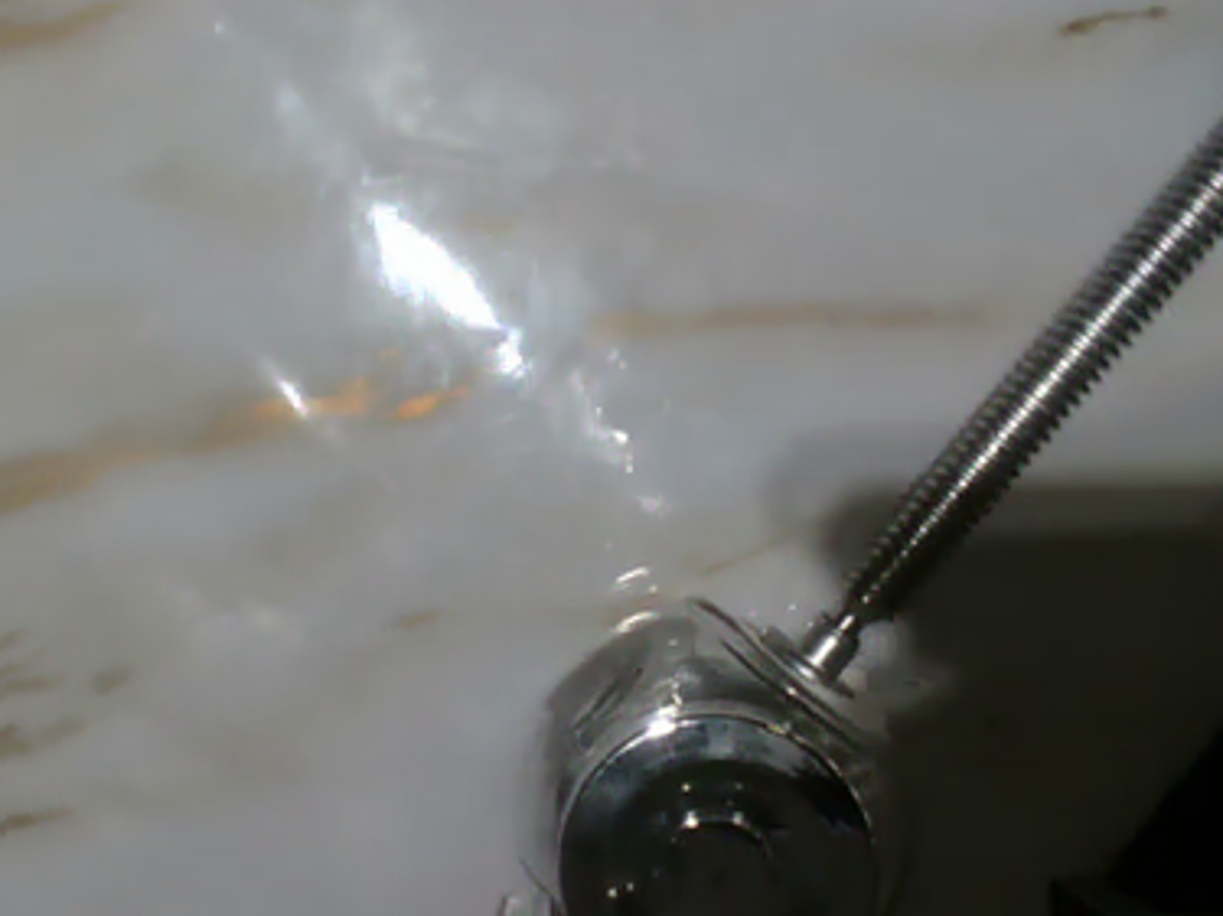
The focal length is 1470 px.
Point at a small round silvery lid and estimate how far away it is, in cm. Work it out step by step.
Pixel: (719, 855)
Opposite edges: (565, 816), (881, 896)
Size in the image = sqrt((881 - 565)^2 + (896 - 816)^2) = 326 px
Actual size: about 5.4 cm
Distance from the camera = focal length * actual size / size in the image = 1470 * 5.4 / 326 = 24.3 cm
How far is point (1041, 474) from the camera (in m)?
0.316
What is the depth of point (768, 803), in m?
0.245
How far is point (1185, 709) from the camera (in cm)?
32.1
